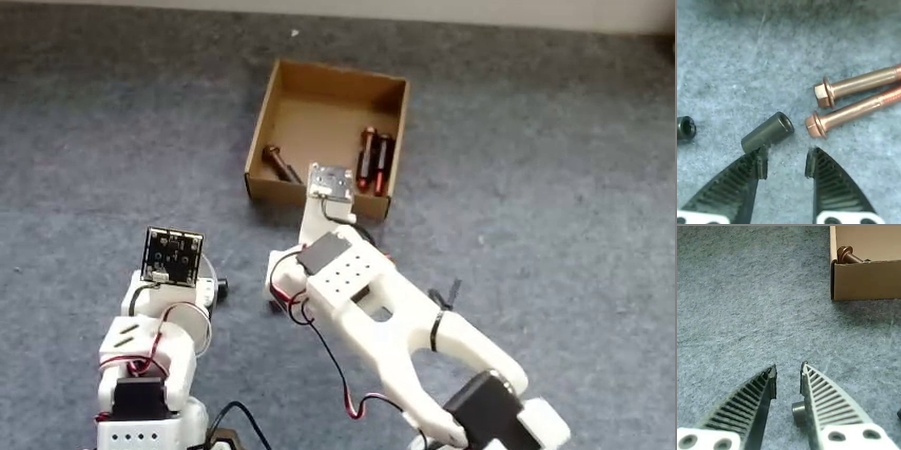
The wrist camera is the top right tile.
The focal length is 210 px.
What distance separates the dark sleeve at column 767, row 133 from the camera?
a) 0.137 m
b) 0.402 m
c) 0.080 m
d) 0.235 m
a) 0.137 m
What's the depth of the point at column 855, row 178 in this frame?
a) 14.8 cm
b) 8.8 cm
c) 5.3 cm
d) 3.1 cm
a) 14.8 cm
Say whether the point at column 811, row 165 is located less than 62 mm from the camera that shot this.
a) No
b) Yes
a) No
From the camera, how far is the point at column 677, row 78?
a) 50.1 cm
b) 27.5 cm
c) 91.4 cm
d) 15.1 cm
d) 15.1 cm
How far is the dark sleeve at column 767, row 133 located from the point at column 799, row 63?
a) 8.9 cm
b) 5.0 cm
b) 5.0 cm
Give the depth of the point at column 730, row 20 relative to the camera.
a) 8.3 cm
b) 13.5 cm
b) 13.5 cm
